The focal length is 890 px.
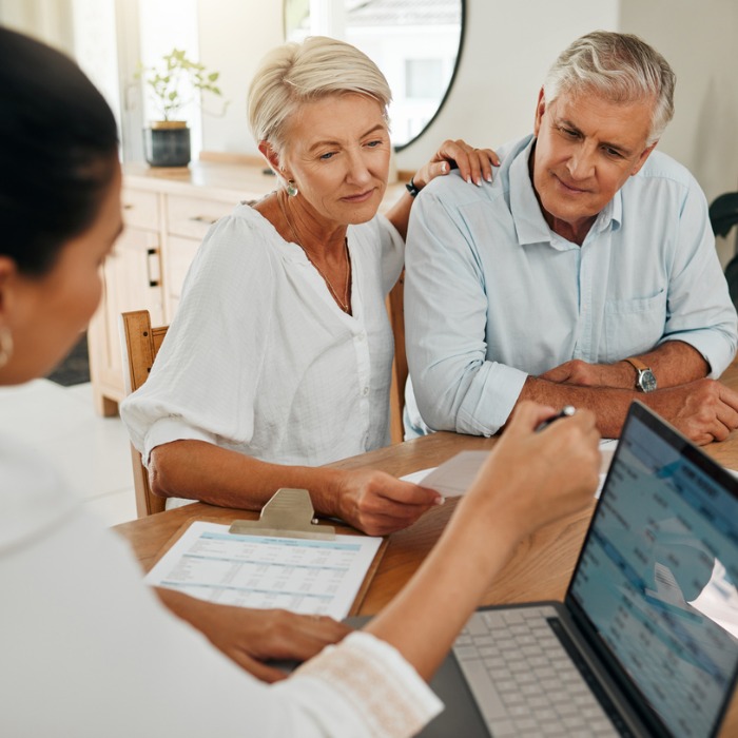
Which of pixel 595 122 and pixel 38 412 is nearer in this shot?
pixel 595 122

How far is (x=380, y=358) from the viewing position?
162cm

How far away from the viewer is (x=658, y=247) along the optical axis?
1739mm

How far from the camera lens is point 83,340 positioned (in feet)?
17.1

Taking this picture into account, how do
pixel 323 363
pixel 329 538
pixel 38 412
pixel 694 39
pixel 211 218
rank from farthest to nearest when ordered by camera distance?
pixel 38 412 → pixel 211 218 → pixel 694 39 → pixel 323 363 → pixel 329 538

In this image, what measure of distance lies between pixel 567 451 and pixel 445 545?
0.47ft

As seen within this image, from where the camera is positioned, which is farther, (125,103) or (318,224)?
(125,103)

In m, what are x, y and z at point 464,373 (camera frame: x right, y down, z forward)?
(0.17, 0.01, 1.56)

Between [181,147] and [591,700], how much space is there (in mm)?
3325

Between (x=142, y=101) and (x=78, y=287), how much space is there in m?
4.28

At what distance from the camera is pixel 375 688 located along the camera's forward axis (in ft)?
2.20

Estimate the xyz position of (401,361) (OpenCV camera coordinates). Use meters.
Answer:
(0.07, -0.02, 1.90)

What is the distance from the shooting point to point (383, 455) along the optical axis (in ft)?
4.66

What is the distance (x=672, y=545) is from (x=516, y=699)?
0.20 meters

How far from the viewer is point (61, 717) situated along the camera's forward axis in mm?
541

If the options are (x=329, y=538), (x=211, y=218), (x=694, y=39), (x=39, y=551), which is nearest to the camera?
(x=39, y=551)

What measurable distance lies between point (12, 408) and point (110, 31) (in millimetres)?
1968

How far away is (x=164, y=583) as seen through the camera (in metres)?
1.03

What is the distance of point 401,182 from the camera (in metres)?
3.15

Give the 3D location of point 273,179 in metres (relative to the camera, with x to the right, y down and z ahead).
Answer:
(-0.35, -0.69, 3.26)

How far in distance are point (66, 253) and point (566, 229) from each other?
4.24 feet

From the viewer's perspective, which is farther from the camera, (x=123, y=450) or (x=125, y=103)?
(x=125, y=103)

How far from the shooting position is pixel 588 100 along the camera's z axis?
5.05 ft
